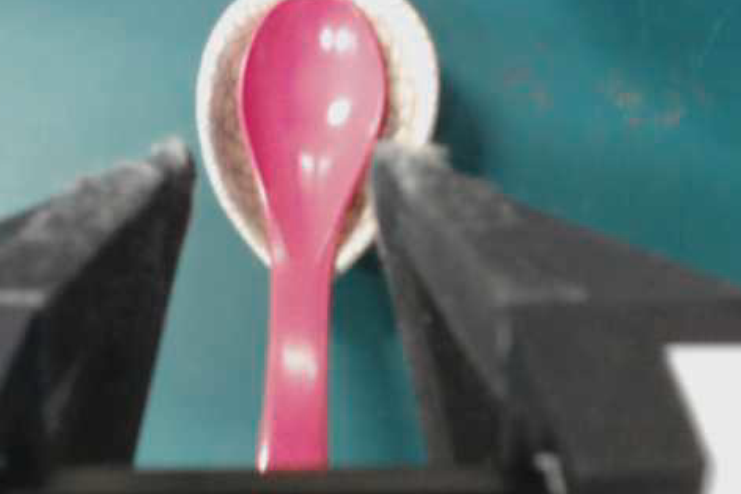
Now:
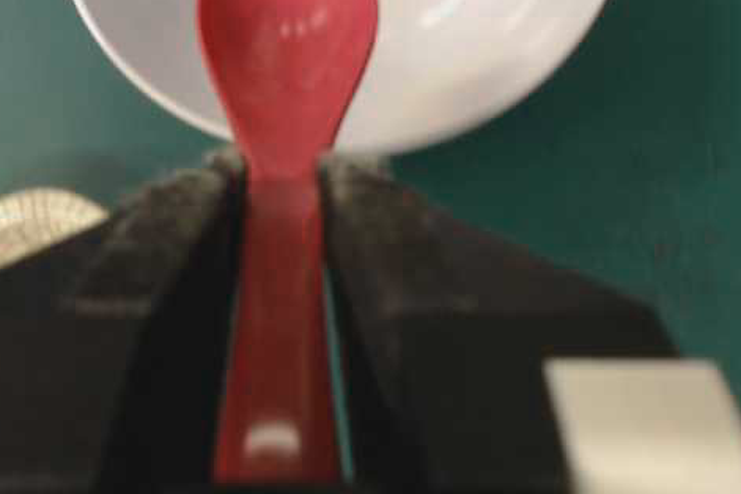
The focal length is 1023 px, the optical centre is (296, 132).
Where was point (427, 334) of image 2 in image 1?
on the gripper
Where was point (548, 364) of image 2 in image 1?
on the gripper
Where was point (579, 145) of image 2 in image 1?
out of view
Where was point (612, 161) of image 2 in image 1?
out of view
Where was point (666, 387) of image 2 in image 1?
on the gripper
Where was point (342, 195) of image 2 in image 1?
on the gripper
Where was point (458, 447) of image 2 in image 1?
on the gripper
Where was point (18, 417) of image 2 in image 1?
on the gripper
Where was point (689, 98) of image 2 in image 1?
out of view
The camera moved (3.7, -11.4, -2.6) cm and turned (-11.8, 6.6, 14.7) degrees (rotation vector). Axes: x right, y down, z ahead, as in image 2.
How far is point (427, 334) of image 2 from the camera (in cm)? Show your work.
Match in image 1: it moves with the camera, so can't triangulate
Depth by eye: about 8.6 cm
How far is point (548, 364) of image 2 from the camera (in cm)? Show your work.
Match in image 1: it moves with the camera, so can't triangulate
Depth by eye: about 8.1 cm
